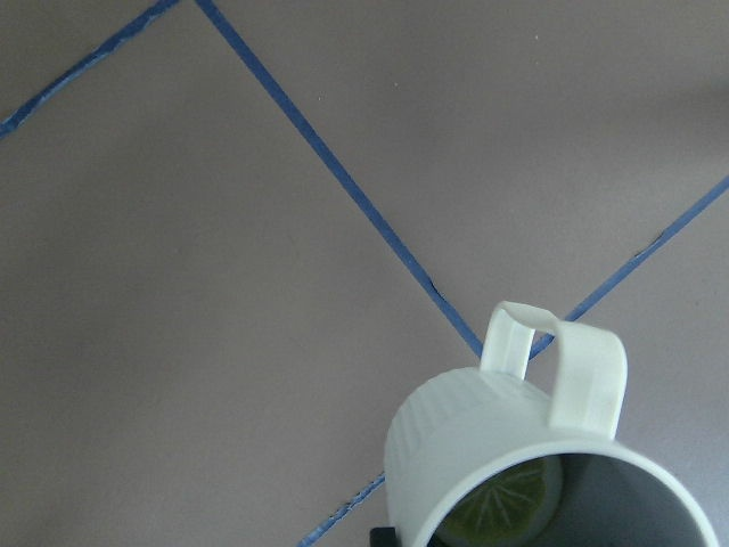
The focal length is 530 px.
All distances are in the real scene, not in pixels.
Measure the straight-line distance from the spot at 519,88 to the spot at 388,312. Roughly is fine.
The distance is about 0.21 metres.
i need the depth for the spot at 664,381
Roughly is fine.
Looks like 0.49 metres.
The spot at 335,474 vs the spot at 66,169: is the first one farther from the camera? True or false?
true
